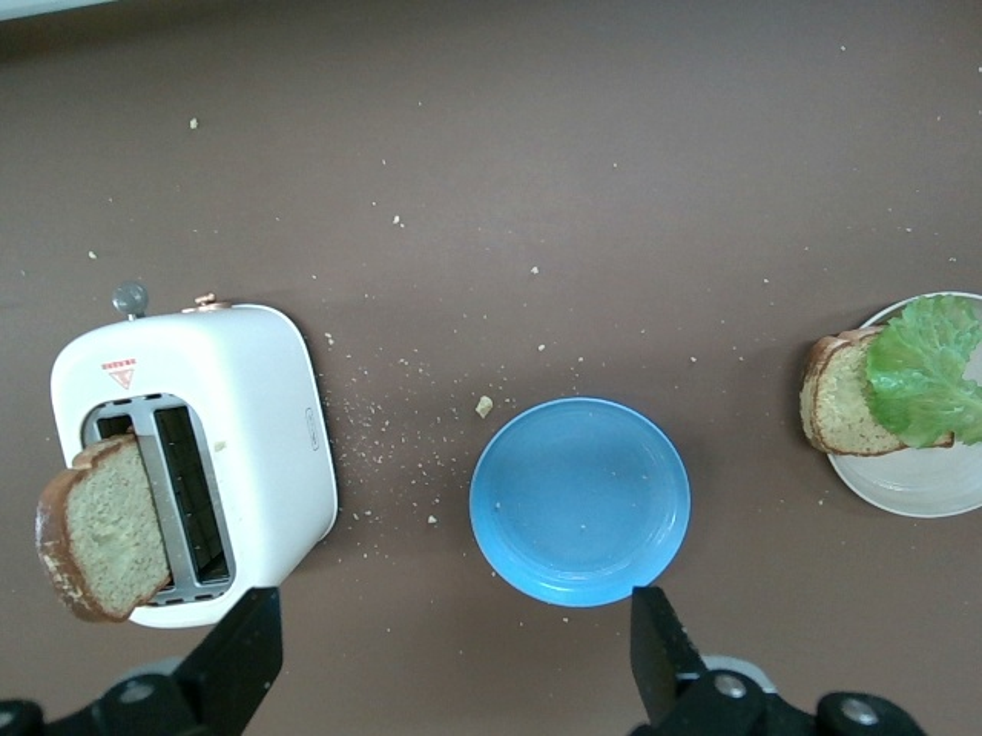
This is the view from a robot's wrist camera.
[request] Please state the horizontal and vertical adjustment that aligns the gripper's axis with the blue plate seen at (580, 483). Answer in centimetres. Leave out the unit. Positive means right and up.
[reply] (+8.8, -7.2)
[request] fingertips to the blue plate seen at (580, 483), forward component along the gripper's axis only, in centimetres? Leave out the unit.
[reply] 38.1
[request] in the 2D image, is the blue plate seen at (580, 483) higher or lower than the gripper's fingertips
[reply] Higher.
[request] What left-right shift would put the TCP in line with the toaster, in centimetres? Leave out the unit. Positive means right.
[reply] -17.9
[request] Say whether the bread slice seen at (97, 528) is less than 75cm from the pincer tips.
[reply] Yes.
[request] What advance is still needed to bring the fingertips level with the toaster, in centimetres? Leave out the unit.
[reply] 23.3
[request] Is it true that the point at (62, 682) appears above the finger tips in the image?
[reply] No.
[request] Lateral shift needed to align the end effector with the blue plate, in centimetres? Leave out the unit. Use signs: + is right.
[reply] +8.8
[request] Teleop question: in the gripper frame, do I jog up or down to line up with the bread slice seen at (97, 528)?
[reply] down
